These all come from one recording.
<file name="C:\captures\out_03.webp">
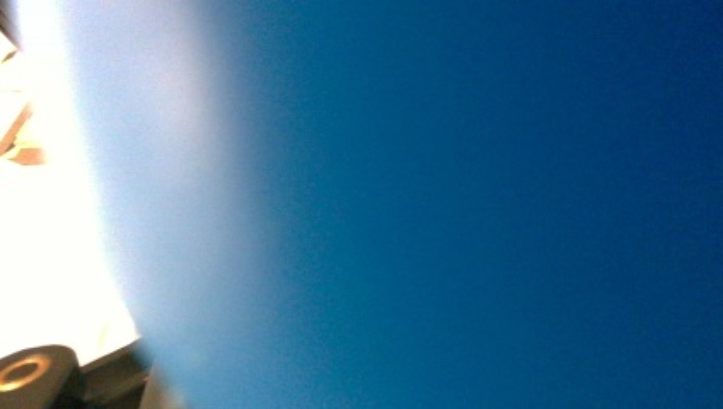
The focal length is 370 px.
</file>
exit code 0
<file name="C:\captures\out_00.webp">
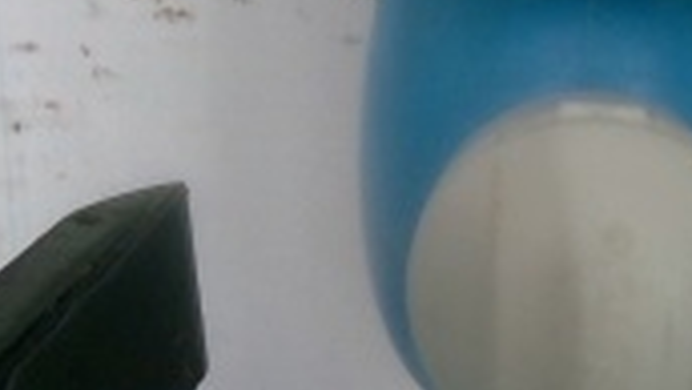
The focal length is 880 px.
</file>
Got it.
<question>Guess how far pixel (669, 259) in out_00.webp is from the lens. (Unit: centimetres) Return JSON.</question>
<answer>{"result_cm": 7.3}</answer>
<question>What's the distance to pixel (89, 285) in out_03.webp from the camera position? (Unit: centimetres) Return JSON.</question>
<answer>{"result_cm": 31.9}</answer>
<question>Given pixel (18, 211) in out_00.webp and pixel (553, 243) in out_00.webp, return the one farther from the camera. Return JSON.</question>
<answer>{"result": "pixel (18, 211) in out_00.webp"}</answer>
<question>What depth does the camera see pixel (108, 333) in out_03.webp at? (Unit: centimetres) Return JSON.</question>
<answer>{"result_cm": 30.1}</answer>
